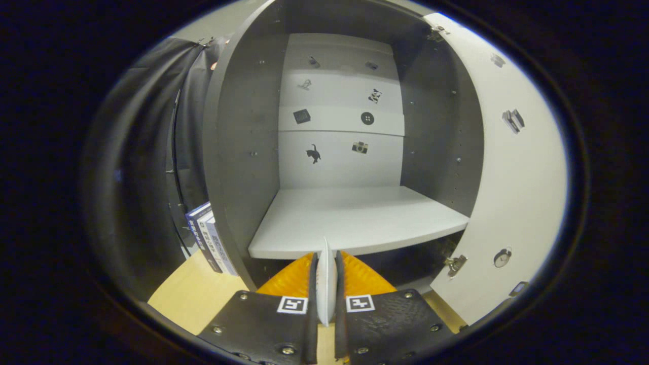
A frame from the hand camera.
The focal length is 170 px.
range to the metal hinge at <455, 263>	20.6 cm
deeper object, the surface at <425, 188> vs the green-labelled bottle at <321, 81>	not found
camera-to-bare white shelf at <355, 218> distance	24.0 cm
